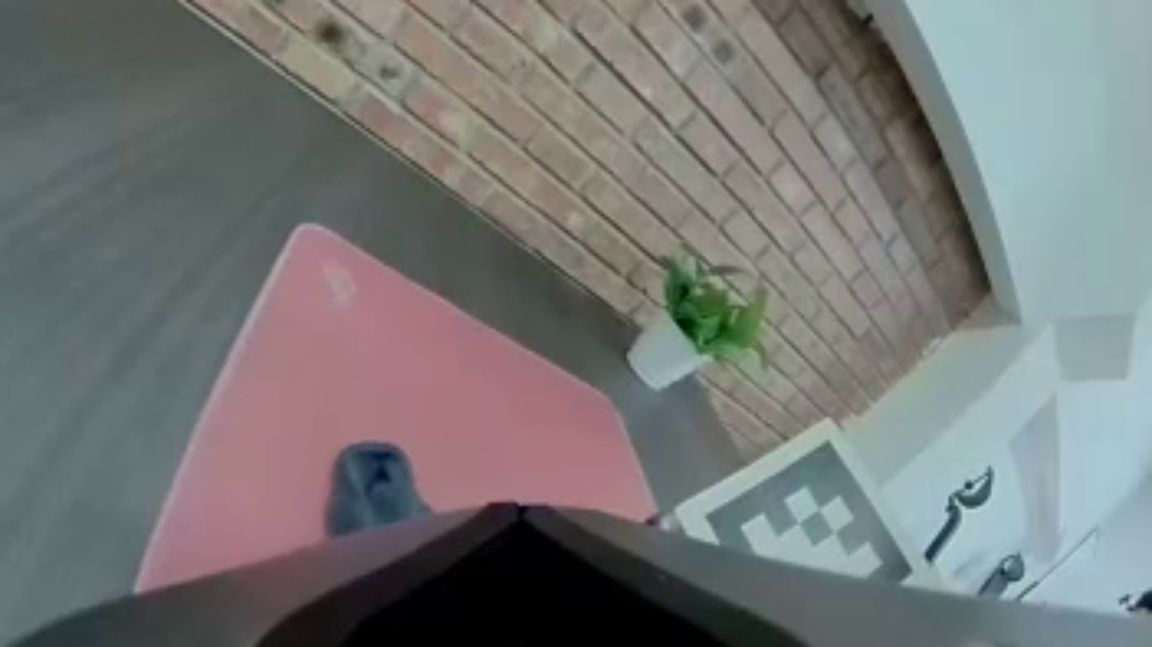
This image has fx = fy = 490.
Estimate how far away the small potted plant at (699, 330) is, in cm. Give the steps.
Real size ≈ 15.2 cm
Endpoints: (659, 315), (757, 354)
Apparent size = √((757 − 659)² + (354 − 315)²) = 105 px
Distance from the camera = focal length × real size ÷ apparent size = 490 × 15.2 ÷ 105 = 70.9 cm
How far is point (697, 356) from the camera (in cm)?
68.5
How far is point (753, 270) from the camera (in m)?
0.90
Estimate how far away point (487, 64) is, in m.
0.67
